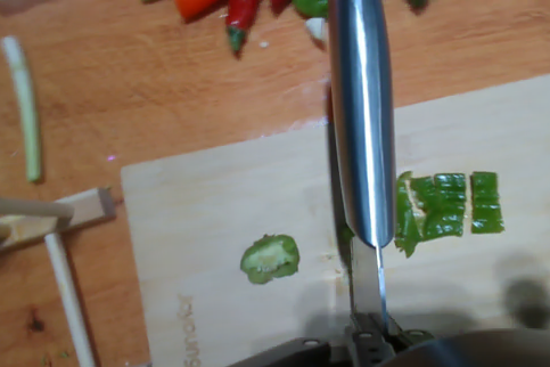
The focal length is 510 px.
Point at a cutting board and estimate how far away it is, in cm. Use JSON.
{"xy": [546, 130], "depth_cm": 30.7}
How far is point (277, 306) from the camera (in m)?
0.31
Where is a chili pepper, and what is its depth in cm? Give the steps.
Location: (487, 223)
Edges: (487, 172), (487, 233)
Size in pixels = 233 - 172 = 61 px
True size ≈ 3.6 cm
Depth = focal length × true size / size in pixels = 510 × 3.6 / 61 = 30.1 cm
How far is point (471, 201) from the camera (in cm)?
30.5
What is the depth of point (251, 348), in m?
0.31
